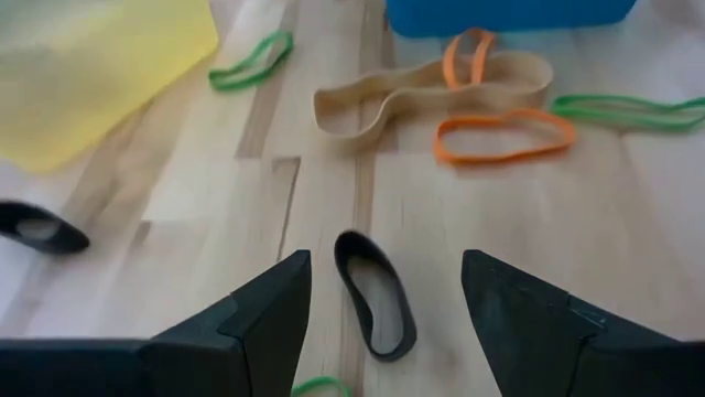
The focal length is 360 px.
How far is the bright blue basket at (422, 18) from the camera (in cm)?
25.3
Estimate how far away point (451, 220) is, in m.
0.177
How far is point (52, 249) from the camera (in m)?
0.188
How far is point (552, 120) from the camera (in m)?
0.200
